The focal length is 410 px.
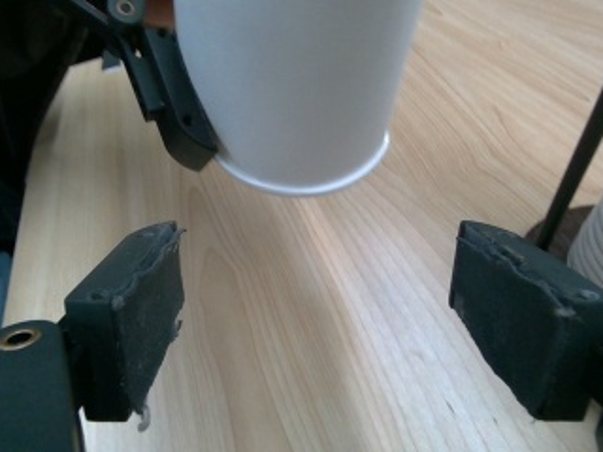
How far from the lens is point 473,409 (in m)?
0.17

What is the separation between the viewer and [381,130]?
132 millimetres

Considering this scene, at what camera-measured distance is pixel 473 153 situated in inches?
10.81

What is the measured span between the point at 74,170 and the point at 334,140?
0.888ft

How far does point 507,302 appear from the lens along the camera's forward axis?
0.08 meters

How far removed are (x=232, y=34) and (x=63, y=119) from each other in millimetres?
341

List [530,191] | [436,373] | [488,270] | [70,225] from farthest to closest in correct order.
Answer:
[70,225]
[530,191]
[436,373]
[488,270]

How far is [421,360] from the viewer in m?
0.19

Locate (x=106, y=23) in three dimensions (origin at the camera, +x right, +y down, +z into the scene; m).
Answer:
(-0.060, -0.063, 0.123)

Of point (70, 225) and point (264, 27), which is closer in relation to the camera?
point (264, 27)

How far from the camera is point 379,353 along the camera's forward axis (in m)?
0.19

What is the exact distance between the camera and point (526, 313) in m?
0.07

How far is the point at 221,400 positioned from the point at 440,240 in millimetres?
143

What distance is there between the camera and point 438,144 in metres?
0.28

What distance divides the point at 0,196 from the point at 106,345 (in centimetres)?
34.5

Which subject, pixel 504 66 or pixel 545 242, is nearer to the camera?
pixel 545 242

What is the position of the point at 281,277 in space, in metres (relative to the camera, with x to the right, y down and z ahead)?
(-0.011, 0.029, 0.227)

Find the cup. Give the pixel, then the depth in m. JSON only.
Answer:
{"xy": [300, 85], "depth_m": 0.104}
